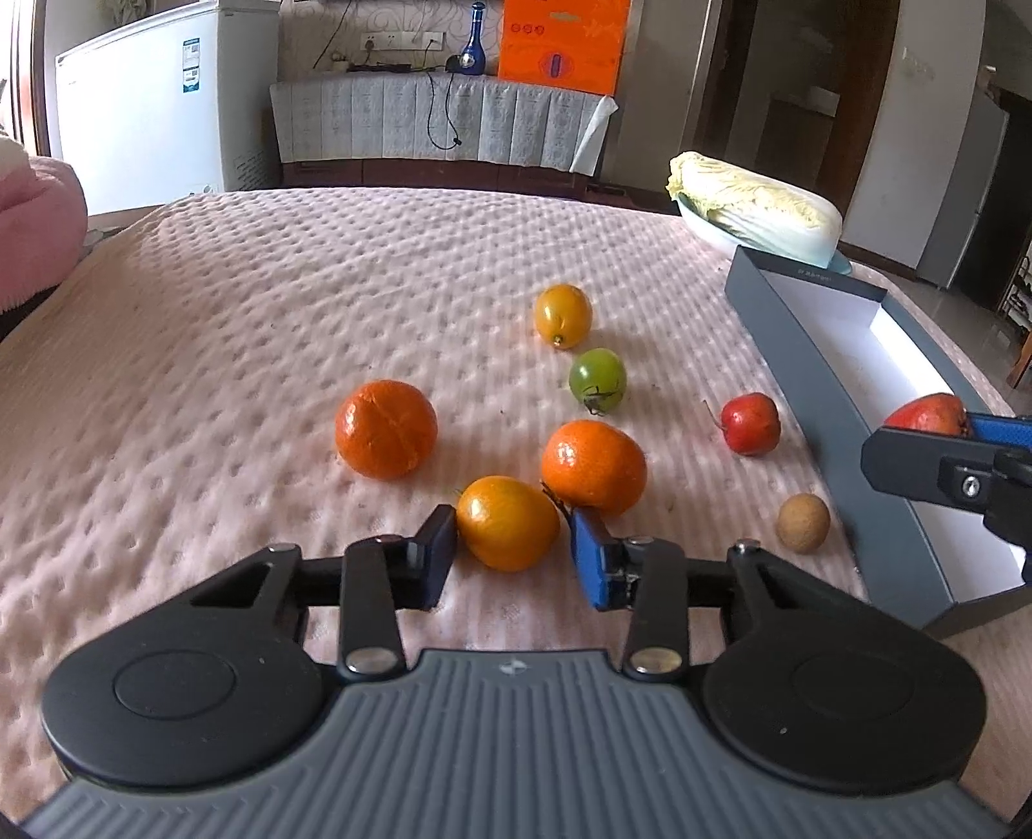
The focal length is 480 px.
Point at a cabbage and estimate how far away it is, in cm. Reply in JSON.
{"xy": [755, 207], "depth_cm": 40.2}
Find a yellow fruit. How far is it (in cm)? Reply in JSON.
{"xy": [563, 315], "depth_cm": 25.3}
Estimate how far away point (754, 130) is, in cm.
278.0
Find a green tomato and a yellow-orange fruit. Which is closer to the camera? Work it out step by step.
Green tomato: at (597, 388), depth ~ 21.9 cm
Yellow-orange fruit: at (508, 523), depth ~ 15.0 cm
Comparison: 15.0 < 21.9
Closer: yellow-orange fruit
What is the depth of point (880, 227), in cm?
207.4
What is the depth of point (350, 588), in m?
0.08
